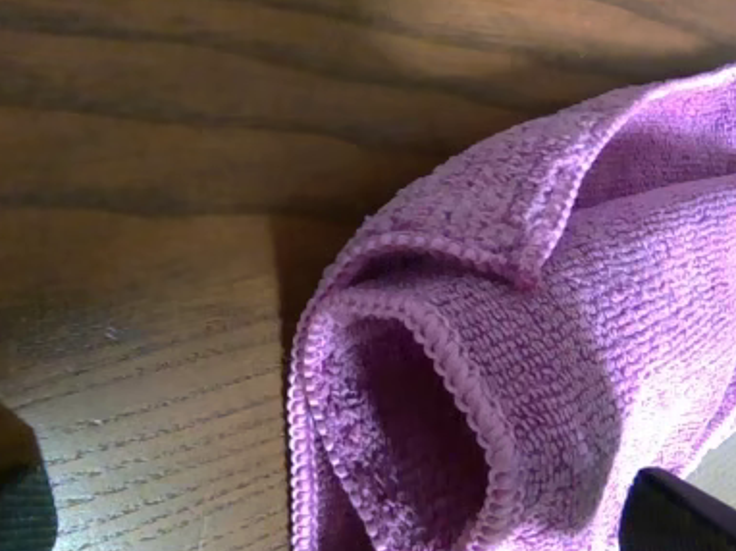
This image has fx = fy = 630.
[request] what move, relative to the hand itself, reaches the purple cloth at (588, 295)
A rough figure will do.
[reply] Right by 5 centimeters; up by 2 centimeters; forward by 2 centimeters
